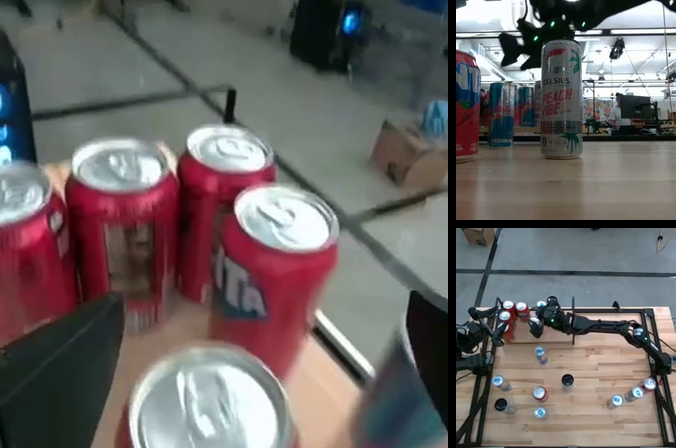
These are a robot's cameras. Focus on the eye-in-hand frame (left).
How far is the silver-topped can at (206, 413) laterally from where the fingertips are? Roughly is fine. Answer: Roughly 0.02 metres left.
